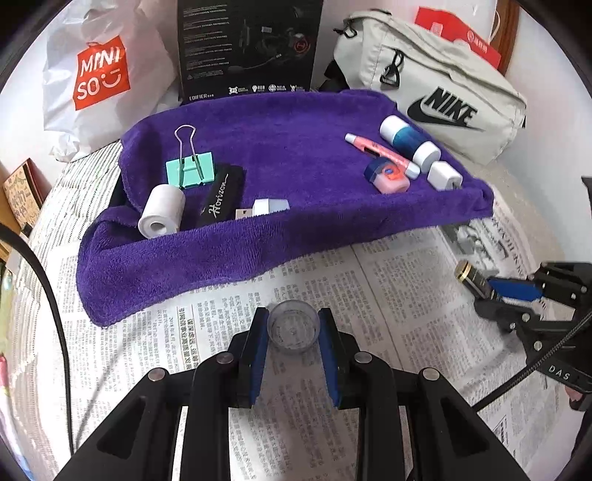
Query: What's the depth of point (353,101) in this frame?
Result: Roughly 0.254 metres.
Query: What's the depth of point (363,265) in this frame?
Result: Roughly 0.151 metres.
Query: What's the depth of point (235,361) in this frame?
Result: Roughly 0.077 metres.
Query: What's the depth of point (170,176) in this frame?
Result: Roughly 0.162 metres.
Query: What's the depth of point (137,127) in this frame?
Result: Roughly 0.178 metres.
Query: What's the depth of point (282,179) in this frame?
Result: Roughly 0.183 metres.
